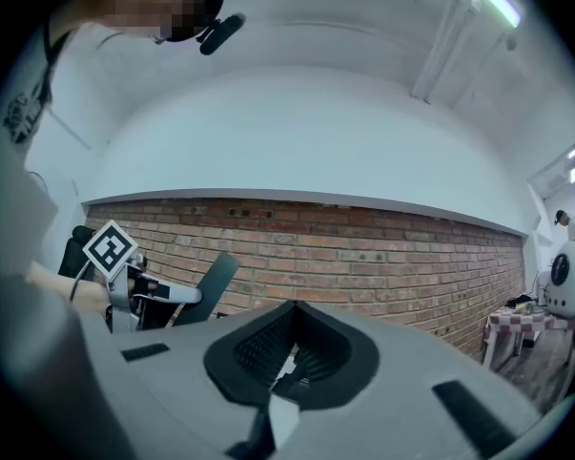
<question>Which of the two, the surface at (x=261, y=187) or the handset located at (x=206, y=287), is further from the camera?</question>
<answer>Probably the surface at (x=261, y=187).</answer>
<question>Report the depth value at the surface at (x=370, y=121). A rough figure will do.</question>
<answer>Estimated at 679mm.</answer>
<question>I'm checking: the surface at (x=396, y=238) further than 1000mm from the camera? True or false?</question>
<answer>False.</answer>
<question>Quick check: how far is the handset located at (x=206, y=287) from the surface at (x=216, y=222)? A rough figure will do.</question>
<answer>Best guess: 538mm.</answer>
<question>what's the real distance the surface at (x=358, y=197) to the surface at (x=261, y=187)
A rough figure will do.</question>
<answer>They're about 399mm apart.</answer>
